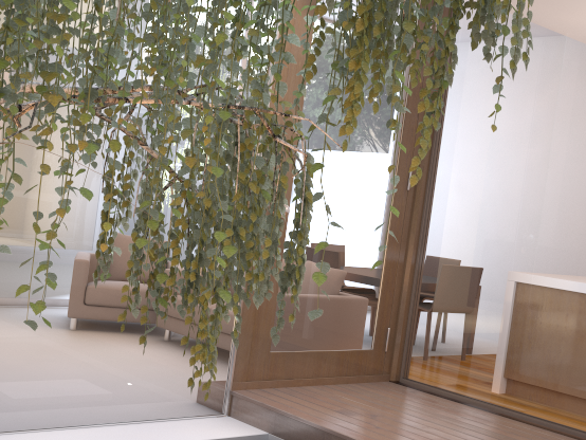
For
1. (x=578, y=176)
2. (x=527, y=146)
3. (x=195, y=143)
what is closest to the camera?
(x=195, y=143)

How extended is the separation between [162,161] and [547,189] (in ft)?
11.0

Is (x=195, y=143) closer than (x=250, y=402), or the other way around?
(x=195, y=143)

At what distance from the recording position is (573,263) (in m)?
4.49

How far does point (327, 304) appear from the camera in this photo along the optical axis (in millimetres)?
5228

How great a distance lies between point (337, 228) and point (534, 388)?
146 cm

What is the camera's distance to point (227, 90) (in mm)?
1561

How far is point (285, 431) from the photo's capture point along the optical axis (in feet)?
14.8

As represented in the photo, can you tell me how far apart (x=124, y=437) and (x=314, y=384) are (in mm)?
1187

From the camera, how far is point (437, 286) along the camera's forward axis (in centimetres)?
534

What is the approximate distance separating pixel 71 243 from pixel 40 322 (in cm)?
37

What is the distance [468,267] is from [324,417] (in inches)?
51.1

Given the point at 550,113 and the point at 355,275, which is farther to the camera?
the point at 355,275

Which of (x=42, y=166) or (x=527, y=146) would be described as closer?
(x=42, y=166)

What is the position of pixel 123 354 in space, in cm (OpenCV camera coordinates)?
(-77, 65, 459)

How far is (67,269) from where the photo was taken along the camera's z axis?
14.5 feet

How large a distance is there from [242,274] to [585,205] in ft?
9.63

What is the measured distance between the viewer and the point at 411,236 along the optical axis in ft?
18.0

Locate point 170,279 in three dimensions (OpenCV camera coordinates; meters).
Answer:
(-0.28, 0.15, 2.34)

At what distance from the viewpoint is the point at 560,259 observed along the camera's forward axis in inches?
180

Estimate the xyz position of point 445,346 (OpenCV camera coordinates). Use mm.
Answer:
(891, 748, 5227)

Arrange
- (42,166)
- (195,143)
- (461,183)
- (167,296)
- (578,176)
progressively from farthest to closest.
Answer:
(461,183)
(578,176)
(167,296)
(195,143)
(42,166)

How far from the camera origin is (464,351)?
5092 millimetres
